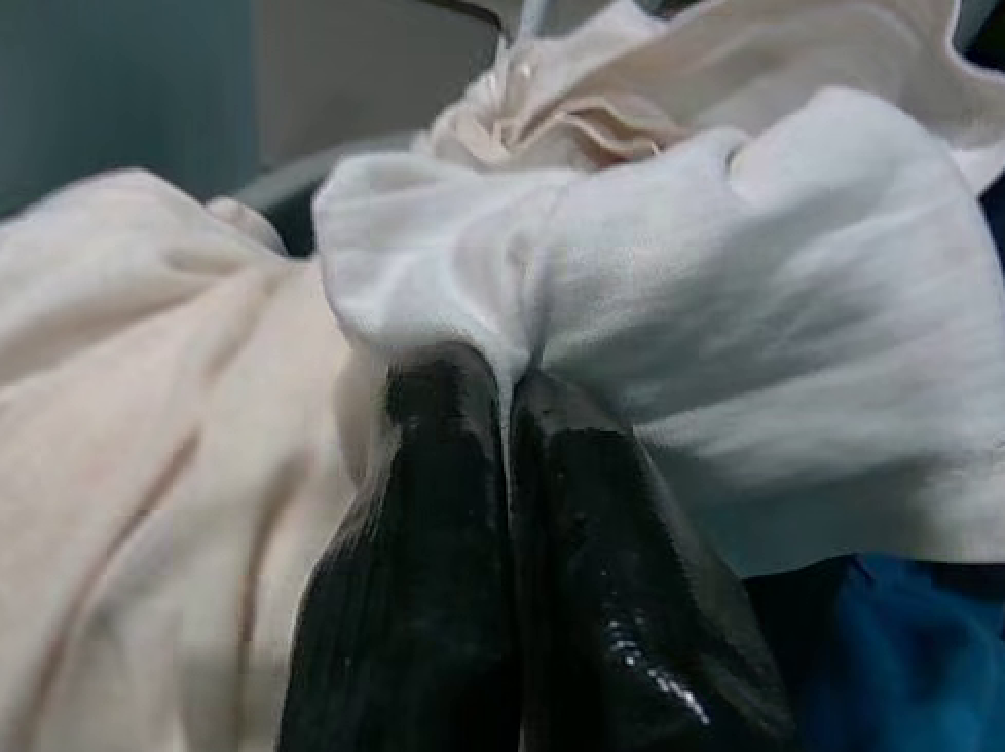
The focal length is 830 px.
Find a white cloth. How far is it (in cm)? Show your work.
Pixel: (775, 288)
Edges: (331, 302), (991, 250)
Size in pixels = √((991 - 331)² + (302 - 250)²) = 662 px
Physical size ≈ 8.5 cm
Distance = focal length × physical size / size in pixels = 830 × 8.5 / 662 = 10.7 cm
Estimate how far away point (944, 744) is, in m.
0.123
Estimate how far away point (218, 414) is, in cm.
15.4
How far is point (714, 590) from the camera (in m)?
0.062
